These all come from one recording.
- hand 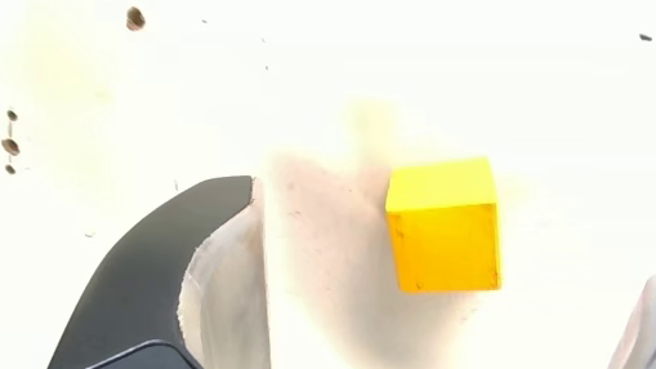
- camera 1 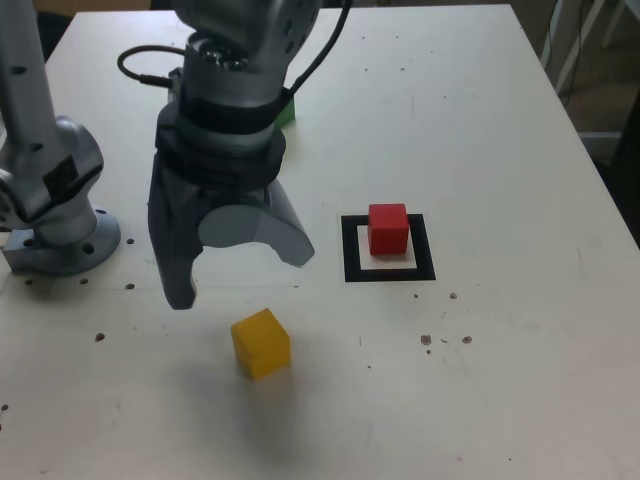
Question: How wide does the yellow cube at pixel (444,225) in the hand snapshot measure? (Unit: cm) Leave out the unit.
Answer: 4.0

